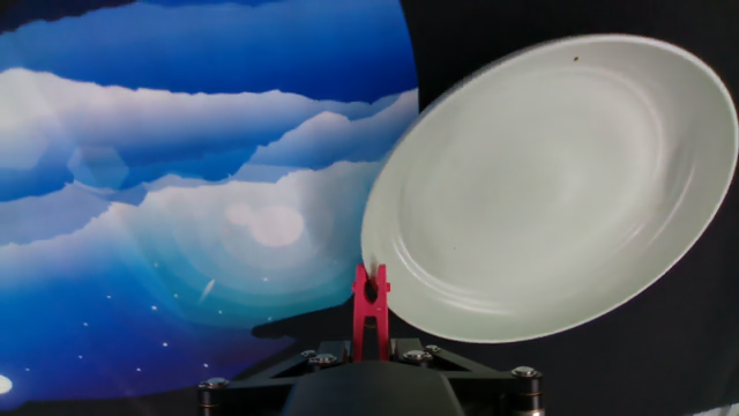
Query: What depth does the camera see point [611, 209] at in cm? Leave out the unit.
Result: 28.8
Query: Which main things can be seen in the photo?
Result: a plate, a printed mat, a gripper, a dark surface
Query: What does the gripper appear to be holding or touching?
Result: the rim of a plate
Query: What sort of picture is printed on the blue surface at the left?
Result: cloud or mountain shapes with a starry sky
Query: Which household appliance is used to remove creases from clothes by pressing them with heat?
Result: an iron
